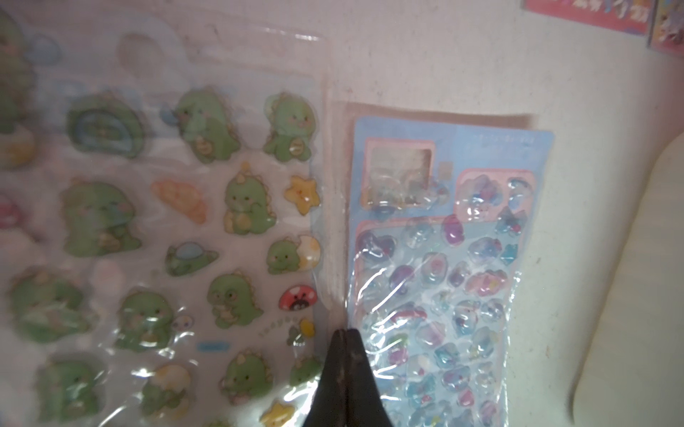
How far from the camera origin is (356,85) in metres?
0.080

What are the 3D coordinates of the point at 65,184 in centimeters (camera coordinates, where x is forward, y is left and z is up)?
(6.0, 7.0, 0.6)

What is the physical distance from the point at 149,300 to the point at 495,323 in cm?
14.8

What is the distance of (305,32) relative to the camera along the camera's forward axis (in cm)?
7.3

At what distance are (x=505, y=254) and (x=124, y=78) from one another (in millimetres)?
153

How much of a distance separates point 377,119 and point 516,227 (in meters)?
0.085

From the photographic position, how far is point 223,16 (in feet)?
0.215

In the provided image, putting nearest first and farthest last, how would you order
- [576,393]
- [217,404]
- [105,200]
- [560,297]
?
[105,200] → [217,404] → [560,297] → [576,393]

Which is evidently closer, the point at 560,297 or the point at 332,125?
the point at 332,125

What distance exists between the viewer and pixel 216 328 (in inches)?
3.16

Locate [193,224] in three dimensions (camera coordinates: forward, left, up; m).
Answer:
(0.073, 0.045, -0.004)

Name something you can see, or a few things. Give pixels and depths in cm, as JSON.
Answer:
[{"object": "dinosaur sheet", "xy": [185, 240], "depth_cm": 7.3}, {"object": "blue sheet", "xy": [444, 277], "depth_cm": 10.5}]

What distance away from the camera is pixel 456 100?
0.304 ft

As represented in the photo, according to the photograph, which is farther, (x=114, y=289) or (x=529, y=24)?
(x=529, y=24)

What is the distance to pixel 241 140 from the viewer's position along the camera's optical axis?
7.2 cm

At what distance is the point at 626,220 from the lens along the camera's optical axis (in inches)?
5.86

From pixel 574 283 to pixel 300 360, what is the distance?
0.162 m

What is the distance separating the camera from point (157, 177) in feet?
0.219
